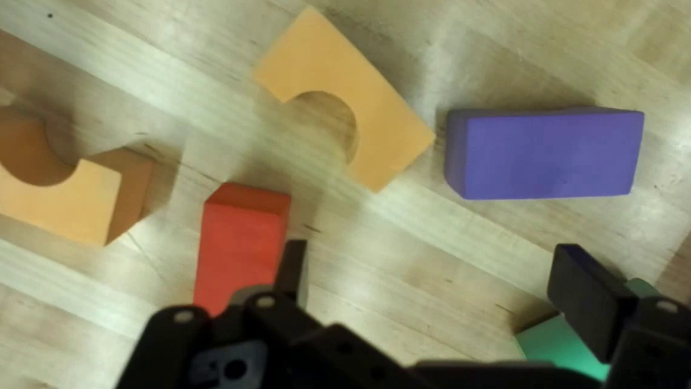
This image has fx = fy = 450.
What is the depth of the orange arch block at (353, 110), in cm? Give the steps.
Physical size ≈ 7.4 cm
Edge pixels: (280, 38), (408, 165)
Size in the image = sqrt((408 - 280)^2 + (165 - 38)^2) = 180 px
Distance from the camera = focal length * physical size / size in the image = 450 * 7.4 / 180 = 18.5 cm
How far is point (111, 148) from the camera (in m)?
0.228
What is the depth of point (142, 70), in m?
0.217
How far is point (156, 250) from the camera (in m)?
0.244
